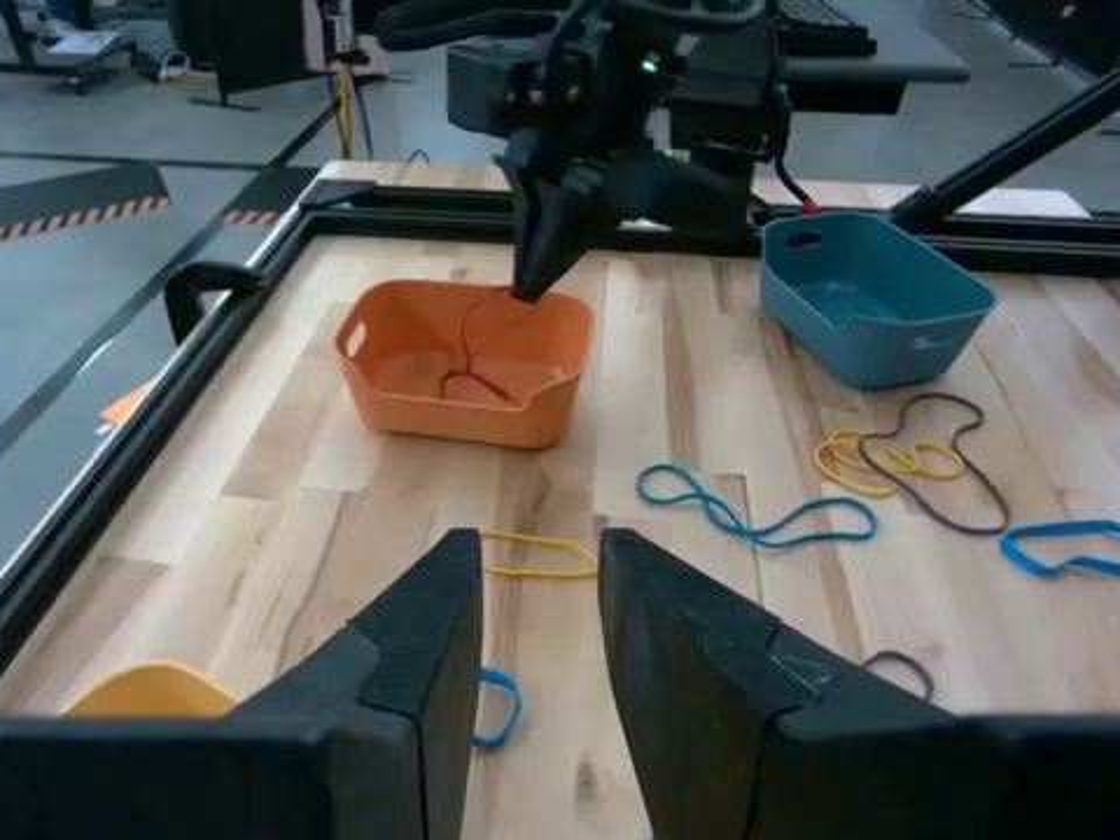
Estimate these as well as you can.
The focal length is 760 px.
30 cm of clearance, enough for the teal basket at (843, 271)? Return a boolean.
True
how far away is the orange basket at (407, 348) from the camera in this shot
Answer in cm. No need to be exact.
54 cm.
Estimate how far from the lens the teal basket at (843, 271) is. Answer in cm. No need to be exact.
60 cm.
